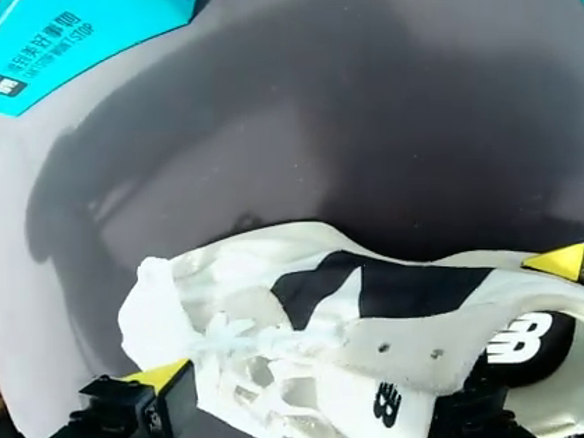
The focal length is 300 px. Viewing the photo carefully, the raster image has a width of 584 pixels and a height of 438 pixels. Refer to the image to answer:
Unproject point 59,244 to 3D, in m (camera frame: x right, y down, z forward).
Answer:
(-0.249, 0.020, 0.242)

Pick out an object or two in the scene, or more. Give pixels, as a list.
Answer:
- laces (247, 353)

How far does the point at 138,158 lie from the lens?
0.709 feet

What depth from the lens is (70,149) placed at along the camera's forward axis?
0.244 metres

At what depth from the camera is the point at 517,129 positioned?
150 millimetres

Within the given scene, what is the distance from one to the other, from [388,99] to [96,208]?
253 millimetres

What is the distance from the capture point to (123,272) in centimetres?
21.6

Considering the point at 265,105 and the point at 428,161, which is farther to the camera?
the point at 265,105

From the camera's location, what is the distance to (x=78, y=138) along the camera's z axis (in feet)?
0.789

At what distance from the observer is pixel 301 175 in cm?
18.4

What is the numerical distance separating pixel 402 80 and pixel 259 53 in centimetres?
10.3

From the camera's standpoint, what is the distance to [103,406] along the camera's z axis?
0.179 feet

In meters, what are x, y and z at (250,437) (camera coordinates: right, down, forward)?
(-0.034, 0.170, 0.184)

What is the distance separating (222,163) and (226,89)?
0.058 meters

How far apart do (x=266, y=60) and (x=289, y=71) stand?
2.1cm

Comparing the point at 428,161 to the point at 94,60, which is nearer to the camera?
the point at 428,161

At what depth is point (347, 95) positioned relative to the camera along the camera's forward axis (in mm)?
179

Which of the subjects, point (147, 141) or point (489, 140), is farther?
point (147, 141)
